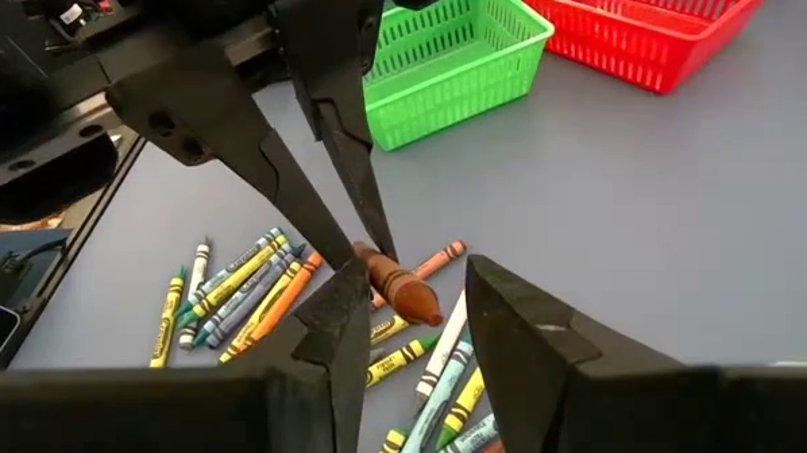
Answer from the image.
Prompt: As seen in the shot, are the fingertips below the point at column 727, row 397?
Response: No.

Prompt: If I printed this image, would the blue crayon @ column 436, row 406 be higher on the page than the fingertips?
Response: No.

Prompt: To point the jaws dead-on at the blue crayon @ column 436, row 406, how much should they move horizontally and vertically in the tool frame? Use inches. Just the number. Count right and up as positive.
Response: [0.8, -4.6]

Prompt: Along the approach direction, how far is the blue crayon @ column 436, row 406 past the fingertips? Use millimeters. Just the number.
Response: 78

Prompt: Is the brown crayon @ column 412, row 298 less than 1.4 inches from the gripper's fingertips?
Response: Yes.

